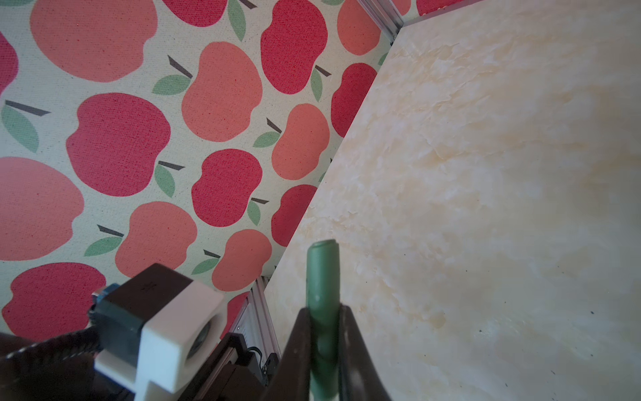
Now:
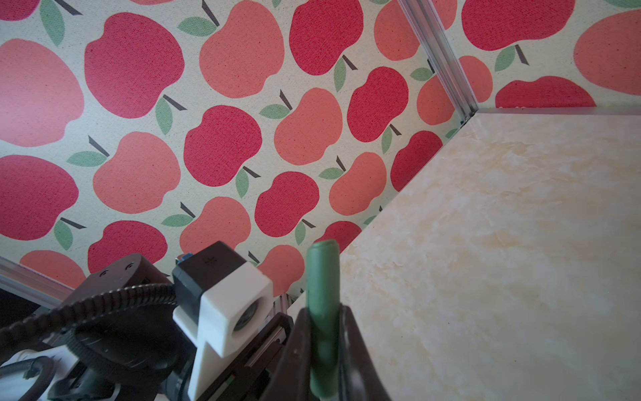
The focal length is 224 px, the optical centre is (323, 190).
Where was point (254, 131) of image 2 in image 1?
[155, 116]
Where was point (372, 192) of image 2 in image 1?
[318, 147]
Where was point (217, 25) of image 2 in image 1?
out of view
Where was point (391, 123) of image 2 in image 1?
[316, 64]
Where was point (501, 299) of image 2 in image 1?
[447, 215]
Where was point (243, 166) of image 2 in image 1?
[159, 161]
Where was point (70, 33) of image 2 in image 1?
out of view
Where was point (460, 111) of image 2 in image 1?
[387, 31]
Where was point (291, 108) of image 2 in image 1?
[192, 76]
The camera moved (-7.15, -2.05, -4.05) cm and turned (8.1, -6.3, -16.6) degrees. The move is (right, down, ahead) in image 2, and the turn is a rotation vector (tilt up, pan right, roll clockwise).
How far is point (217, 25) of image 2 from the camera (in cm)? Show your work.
Same point in image 1: out of view, so can't triangulate
Depth: about 44.6 cm
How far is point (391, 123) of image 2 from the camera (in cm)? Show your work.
Same point in image 1: (316, 64)
Lens distortion: small, but non-square pixels can throw off triangulation
Depth: about 60.6 cm
